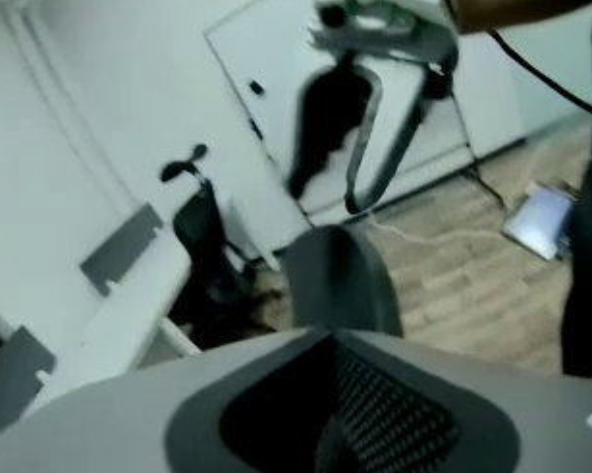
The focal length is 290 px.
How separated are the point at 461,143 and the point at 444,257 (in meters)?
0.94

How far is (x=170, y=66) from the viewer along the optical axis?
1735 mm

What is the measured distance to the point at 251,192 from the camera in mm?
2206

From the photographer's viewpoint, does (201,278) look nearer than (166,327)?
No

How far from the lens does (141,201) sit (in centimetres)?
219.3

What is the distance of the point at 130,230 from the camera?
1.86 m

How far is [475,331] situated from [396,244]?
85.0cm

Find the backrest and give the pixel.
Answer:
[336, 278]

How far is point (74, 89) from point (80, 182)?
0.76 metres

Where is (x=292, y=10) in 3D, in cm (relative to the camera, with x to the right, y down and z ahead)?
(-4.9, -126.4, 134.3)

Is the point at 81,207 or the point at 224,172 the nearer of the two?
the point at 81,207

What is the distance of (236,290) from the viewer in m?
1.67

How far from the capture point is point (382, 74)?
16.4 cm

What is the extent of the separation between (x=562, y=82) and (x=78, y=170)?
11.909ft

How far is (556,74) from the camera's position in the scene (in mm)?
1481

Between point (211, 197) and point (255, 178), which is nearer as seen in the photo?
point (211, 197)

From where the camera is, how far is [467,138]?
1.84m

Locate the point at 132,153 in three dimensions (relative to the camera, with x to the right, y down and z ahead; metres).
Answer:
(-1.275, -0.599, 2.050)
